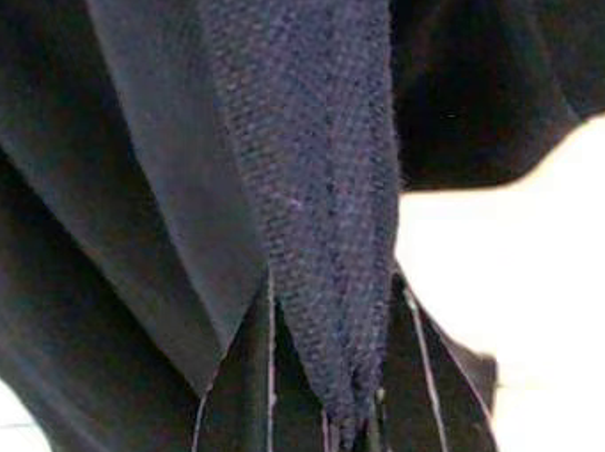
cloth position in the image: (x=297, y=93)
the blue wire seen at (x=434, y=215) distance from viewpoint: not in the image
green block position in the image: not in frame
